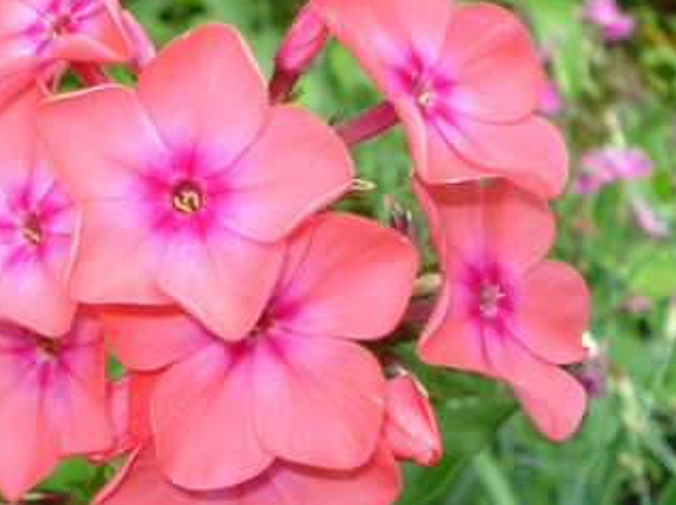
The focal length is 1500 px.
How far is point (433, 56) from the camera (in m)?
0.218
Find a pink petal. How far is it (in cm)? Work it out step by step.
Location: (207, 420)
Edges: (199, 352), (216, 489)
Span in the image = sqrt((216 - 199)^2 + (489 - 352)^2) = 138 px
Physical span ≈ 1.8 cm
Depth = focal length * physical span / span in the image = 1500 * 1.8 / 138 = 19.6 cm
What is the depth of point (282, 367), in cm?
20.4
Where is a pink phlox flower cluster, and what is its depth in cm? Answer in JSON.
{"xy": [205, 258], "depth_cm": 19.9}
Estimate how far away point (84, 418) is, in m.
0.209
